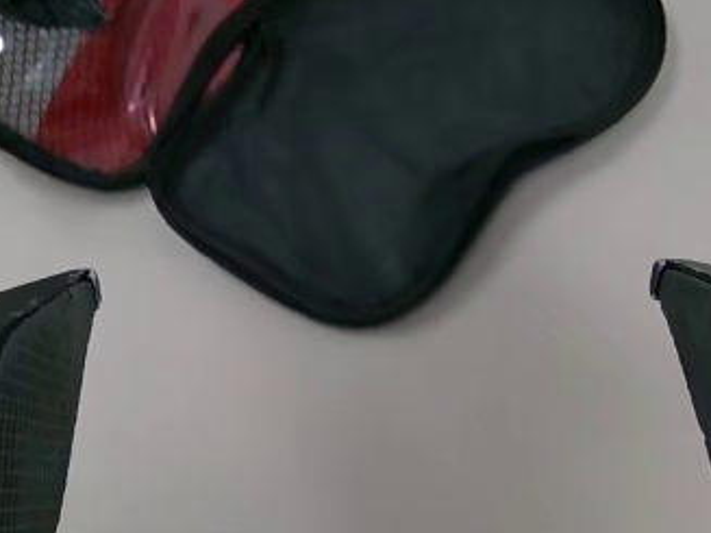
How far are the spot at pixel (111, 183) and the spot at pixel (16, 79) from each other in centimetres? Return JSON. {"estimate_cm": 5.2}
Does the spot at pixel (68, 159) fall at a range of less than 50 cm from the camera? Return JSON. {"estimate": true}
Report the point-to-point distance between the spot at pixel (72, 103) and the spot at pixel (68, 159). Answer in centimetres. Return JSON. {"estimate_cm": 2.1}
